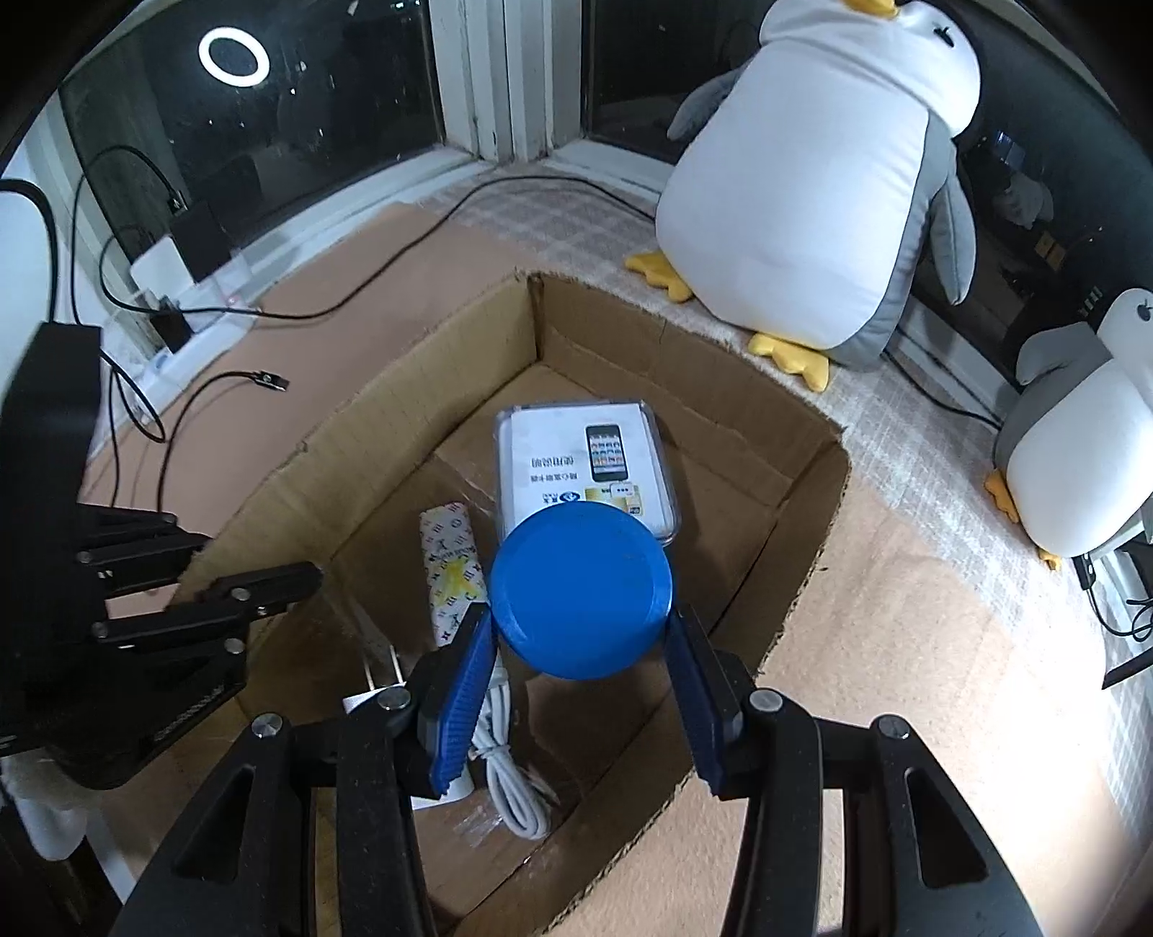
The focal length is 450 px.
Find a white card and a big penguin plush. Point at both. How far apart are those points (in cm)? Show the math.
White card: pixel (576, 454), depth ~ 18.2 cm
Big penguin plush: pixel (814, 180), depth ~ 16.3 cm
Gap across the image ~ 19.4 cm
Depth gap = 18.2 - 16.3 = 1.9 cm
Distance = sqrt(gap across the image**2 + depth gap**2) = sqrt(19.4**2 + 1.9**2) = 19.5 cm
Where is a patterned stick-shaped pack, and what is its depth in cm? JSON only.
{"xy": [450, 555], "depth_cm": 17.5}
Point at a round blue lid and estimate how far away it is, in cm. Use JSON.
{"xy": [580, 584], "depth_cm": 11.4}
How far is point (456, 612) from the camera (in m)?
0.159
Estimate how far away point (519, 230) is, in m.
0.325
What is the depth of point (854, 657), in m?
0.174
